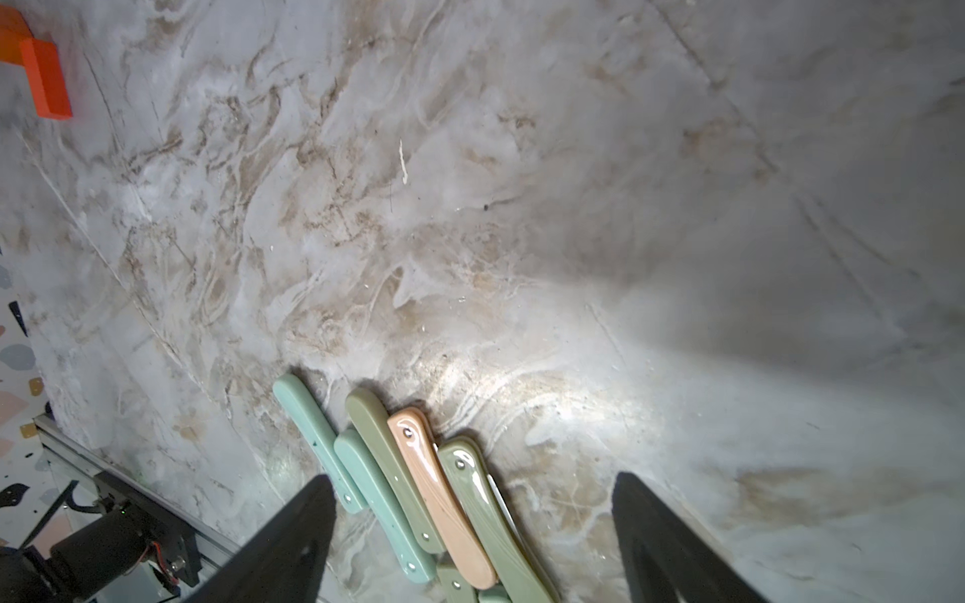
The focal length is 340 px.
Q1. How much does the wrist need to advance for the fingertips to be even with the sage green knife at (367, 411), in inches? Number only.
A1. 3.3

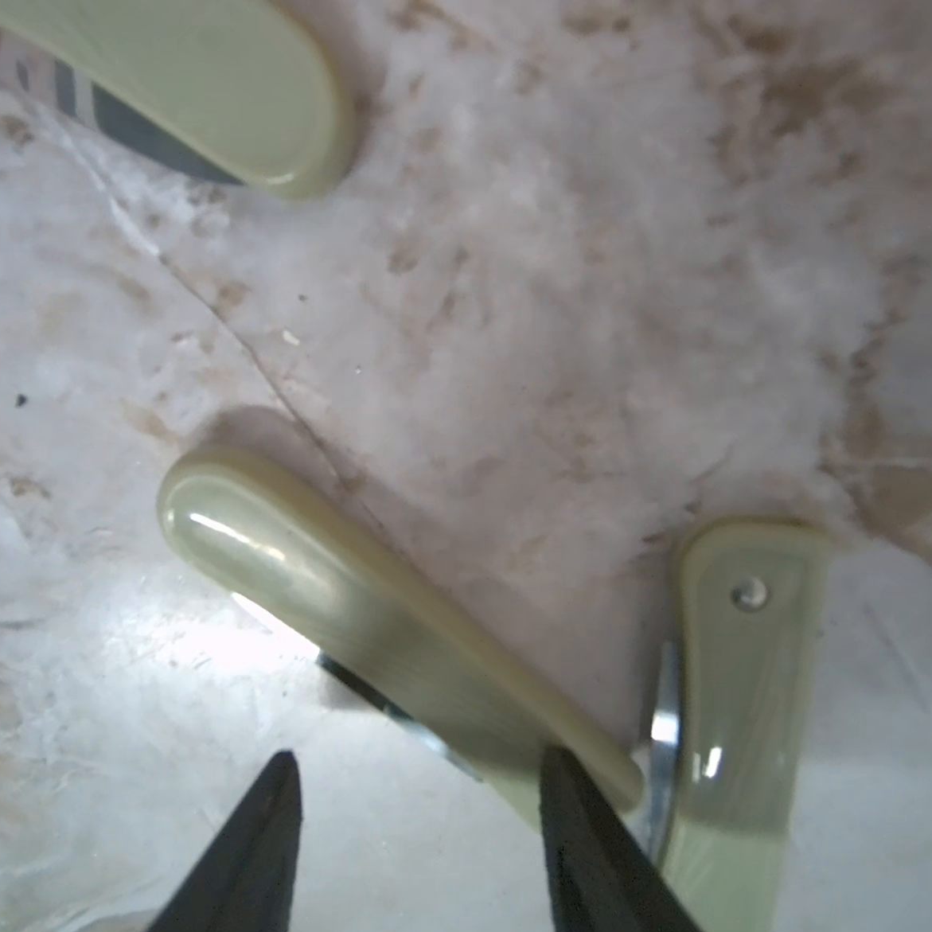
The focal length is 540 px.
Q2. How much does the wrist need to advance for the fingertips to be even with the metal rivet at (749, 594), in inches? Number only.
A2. 0.3

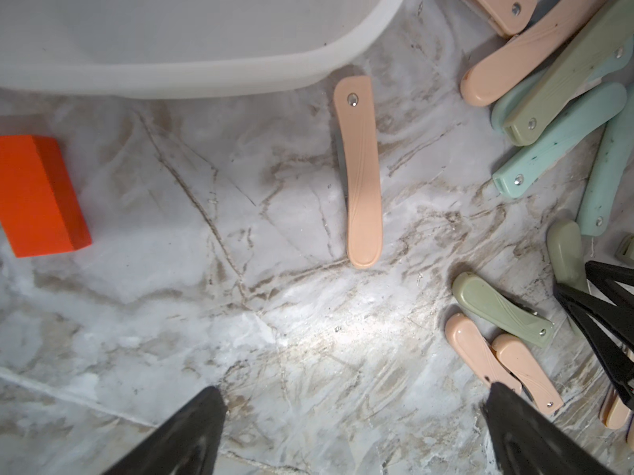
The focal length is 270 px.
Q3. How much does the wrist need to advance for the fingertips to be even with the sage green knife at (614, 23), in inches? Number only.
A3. 4.8

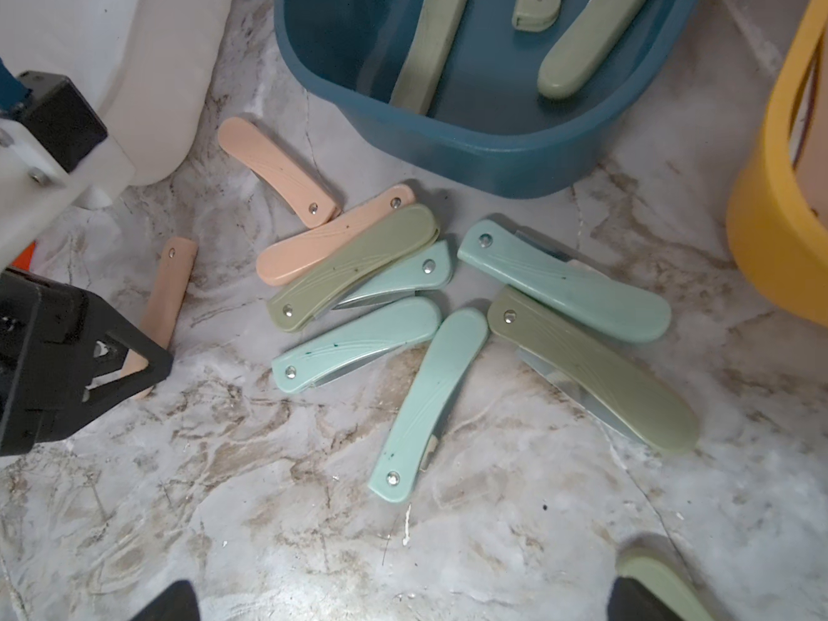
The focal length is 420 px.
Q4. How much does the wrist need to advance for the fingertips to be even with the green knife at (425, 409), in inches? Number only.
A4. 4.3

